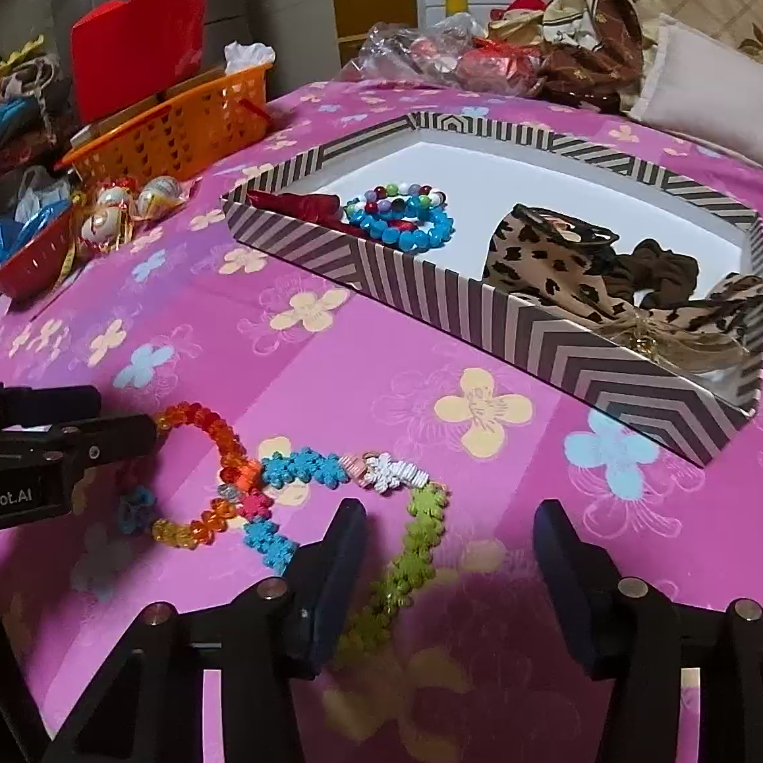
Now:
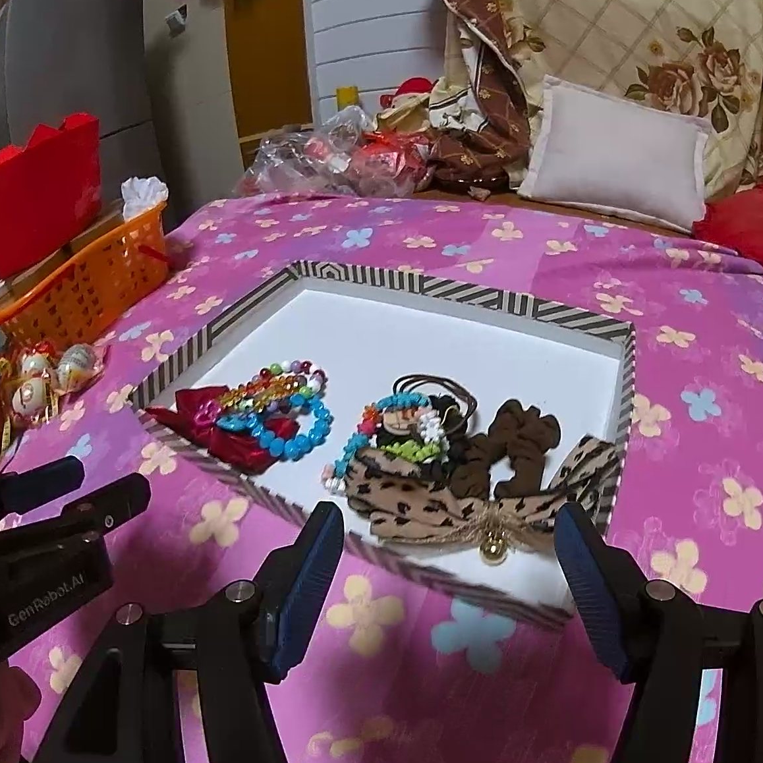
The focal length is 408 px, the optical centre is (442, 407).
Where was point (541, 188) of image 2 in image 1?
[652, 114]
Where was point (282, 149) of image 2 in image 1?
[390, 41]
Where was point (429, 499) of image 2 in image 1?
[581, 284]
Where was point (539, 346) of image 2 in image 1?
[663, 217]
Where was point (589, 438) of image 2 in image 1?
[734, 274]
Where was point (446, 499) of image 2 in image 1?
[599, 288]
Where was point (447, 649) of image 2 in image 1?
[583, 462]
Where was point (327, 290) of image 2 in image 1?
[446, 142]
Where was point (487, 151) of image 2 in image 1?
[601, 70]
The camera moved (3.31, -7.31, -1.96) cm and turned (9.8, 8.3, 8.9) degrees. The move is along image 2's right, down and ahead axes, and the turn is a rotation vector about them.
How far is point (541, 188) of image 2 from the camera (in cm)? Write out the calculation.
Match in image 1: (652, 114)
Lens distortion: too large to triangulate
Depth by eye ≈ 74.3 cm
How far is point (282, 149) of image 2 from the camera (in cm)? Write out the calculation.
Match in image 1: (390, 41)
Lens distortion: too large to triangulate
Depth by eye ≈ 71.1 cm
